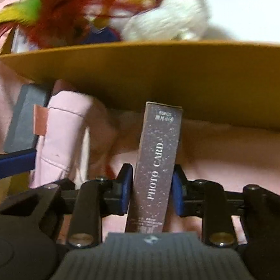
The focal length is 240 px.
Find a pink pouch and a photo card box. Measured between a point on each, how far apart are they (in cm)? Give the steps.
Pink pouch: pixel (61, 135), depth ≈ 16.1 cm
Photo card box: pixel (157, 163), depth ≈ 12.5 cm
Difference in the image plane ≈ 6.8 cm
Depth difference = 16.1 − 12.5 = 3.6 cm
Distance = √(difference in the image plane² + depth difference²) = √(6.8² + 3.6²) = 7.7 cm
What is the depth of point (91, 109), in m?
0.178
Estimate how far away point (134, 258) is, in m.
0.049
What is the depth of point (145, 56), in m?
0.128
